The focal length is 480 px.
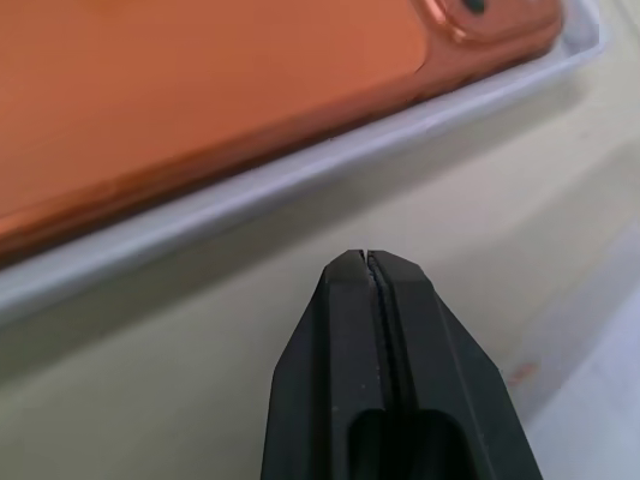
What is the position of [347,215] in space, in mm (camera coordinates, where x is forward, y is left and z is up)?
(107, -6, 6)

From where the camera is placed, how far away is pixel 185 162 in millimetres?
89

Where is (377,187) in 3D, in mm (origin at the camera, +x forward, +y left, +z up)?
(112, -14, 12)

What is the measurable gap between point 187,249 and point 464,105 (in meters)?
0.078

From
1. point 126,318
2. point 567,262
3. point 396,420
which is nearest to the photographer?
point 396,420

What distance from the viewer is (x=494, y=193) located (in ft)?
0.415

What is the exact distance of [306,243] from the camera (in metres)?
0.102

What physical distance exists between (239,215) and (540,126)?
0.097 metres

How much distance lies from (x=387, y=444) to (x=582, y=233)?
103 mm

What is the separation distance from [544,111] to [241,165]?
98 mm

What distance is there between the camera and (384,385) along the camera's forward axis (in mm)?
62

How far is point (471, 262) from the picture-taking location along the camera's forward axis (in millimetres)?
119

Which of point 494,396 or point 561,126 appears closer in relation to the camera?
point 494,396

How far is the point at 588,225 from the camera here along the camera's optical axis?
0.448 feet

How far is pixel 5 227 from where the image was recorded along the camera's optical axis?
77 mm

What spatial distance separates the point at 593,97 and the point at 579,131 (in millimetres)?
16

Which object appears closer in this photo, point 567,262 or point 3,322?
point 3,322

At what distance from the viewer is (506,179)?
12.9 centimetres

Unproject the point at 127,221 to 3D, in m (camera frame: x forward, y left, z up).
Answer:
(0.088, 0.036, 0.003)

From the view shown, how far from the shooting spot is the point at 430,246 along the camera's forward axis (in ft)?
0.378

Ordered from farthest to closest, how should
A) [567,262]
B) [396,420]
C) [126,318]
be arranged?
1. [567,262]
2. [126,318]
3. [396,420]

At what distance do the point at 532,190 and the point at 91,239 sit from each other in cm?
11.2
